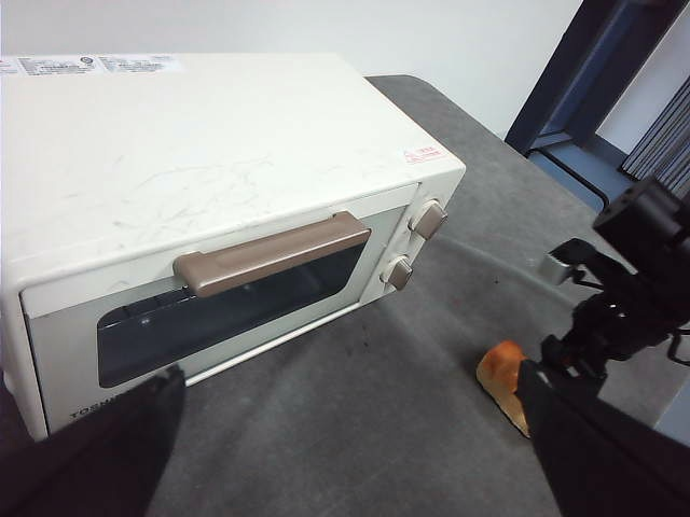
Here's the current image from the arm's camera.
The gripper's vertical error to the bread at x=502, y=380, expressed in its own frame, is 23 centimeters down.
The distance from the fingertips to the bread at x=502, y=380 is 43 centimeters.
